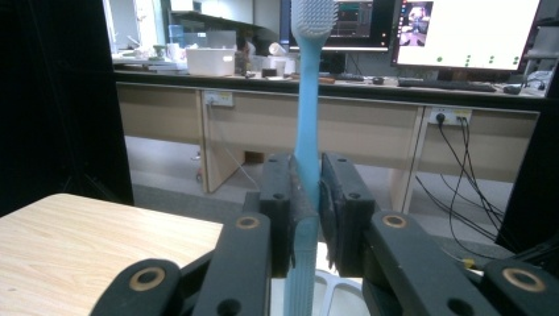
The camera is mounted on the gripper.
**Question:** Estimate the distance between the camera and the point at x=375, y=49. I need it in m.
**Answer:** In this image, the depth of the point at x=375, y=49 is roughly 1.73 metres.

**Question:** Length of the straight line joining the point at x=426, y=108 and the point at x=413, y=215, in m?
**Answer:** The actual distance between the point at x=426, y=108 and the point at x=413, y=215 is close to 0.70 metres.

**Question:** Tell me which of the point at x=413, y=215 and the point at x=285, y=225 sits nearer to the lens.
**Answer:** Measured from the camera, the closer of the point at x=413, y=215 and the point at x=285, y=225 is the point at x=285, y=225.

**Question:** How far do you reckon the point at x=286, y=99 is from the point at x=285, y=225, in m?
**Answer:** The segment joining the point at x=286, y=99 and the point at x=285, y=225 has a length of 1.47 metres.

